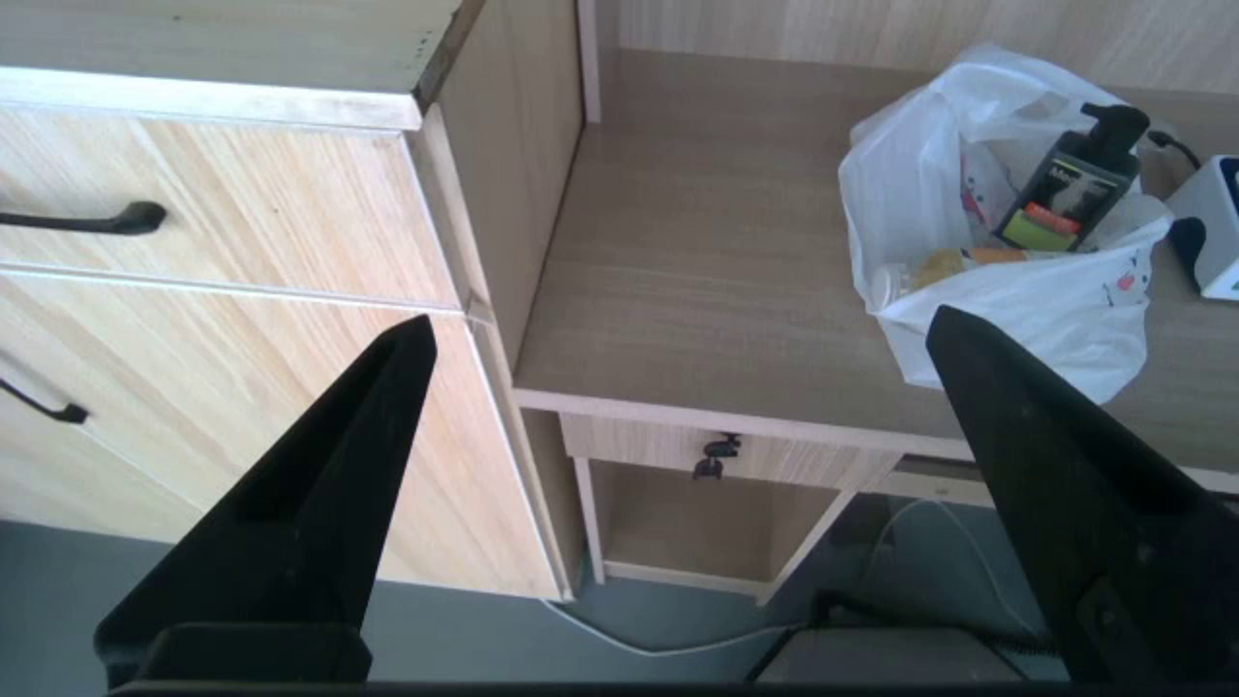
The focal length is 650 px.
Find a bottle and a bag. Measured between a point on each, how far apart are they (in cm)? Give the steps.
Bottle: pixel (1087, 173), depth ≈ 48.6 cm
Bag: pixel (999, 105), depth ≈ 55.3 cm
Gap across the image ≈ 8.2 cm
Depth gap = 55.3 − 48.6 = 6.7 cm
Total distance = √(gap across the image² + depth gap²) = √(8.2² + 6.7²) = 10.6 cm
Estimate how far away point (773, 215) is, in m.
0.586
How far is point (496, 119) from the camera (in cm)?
37.7
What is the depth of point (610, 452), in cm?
58.7
